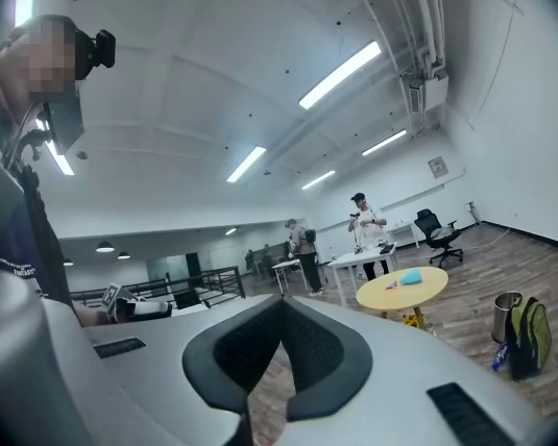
1. What's the depth of point 385,279 in this frame (feet)?
4.4 ft
2. Determine the additional camera distance of point 335,209 over point 274,125. Use feet.
11.7 ft
3. Compare the depth of the table located at 401,289 and point 290,162; which is closer to the camera?
the table located at 401,289
4. Which one is less deep in the scene, point 304,173 or point 228,219?
point 228,219
5. I want to know how far point 390,186 is from the camera. Use feet.
18.3 ft
6. Not the pixel distance, the real one: how far is the table located at 401,289 from point 290,162 (feet)?
18.1 ft
7. Measure point 390,186 to point 228,219, straight line. Use feet.
21.5 ft
